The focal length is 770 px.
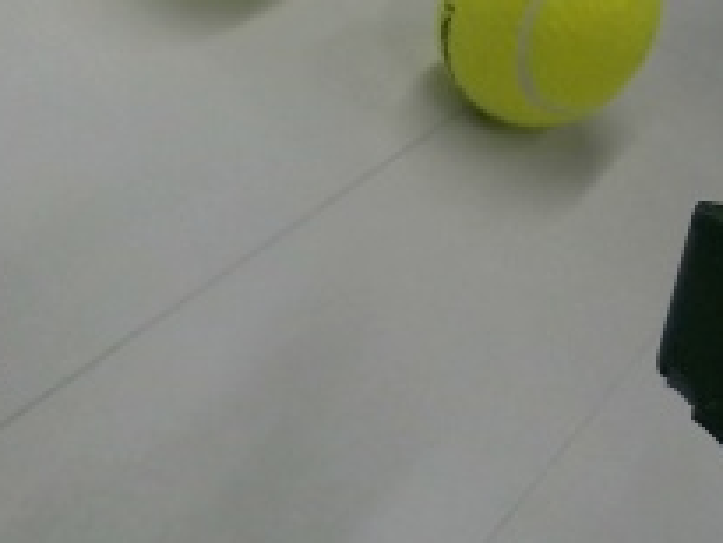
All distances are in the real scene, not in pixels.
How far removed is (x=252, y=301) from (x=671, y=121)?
0.594 feet

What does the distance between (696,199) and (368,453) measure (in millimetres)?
156

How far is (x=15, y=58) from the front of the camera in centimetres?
23.1

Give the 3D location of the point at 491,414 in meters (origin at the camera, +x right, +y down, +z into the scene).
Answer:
(0.032, 0.036, 0.194)

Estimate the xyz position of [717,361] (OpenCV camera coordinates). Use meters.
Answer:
(0.040, 0.010, 0.090)

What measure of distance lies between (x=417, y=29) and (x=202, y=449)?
18.5 centimetres

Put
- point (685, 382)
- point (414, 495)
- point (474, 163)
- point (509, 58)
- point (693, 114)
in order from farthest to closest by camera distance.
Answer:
point (693, 114), point (474, 163), point (509, 58), point (414, 495), point (685, 382)

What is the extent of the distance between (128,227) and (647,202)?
16.6 cm

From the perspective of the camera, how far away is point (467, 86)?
0.24 metres

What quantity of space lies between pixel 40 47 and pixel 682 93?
23.3 cm

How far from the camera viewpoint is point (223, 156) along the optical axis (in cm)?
22.5

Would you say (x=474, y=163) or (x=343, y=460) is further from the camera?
(x=474, y=163)

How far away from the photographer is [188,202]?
0.21 meters

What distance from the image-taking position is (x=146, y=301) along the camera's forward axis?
0.19 meters

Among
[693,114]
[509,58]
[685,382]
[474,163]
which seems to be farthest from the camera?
[693,114]

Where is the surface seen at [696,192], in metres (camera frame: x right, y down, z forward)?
(0.111, -0.026, 0.271)

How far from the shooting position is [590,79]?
23.2 cm

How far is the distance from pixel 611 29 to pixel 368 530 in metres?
0.15

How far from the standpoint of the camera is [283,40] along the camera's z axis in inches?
10.49

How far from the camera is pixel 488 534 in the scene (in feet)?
0.57

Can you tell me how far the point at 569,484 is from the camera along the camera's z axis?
18.8cm

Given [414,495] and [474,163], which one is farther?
[474,163]

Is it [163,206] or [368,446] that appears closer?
[368,446]
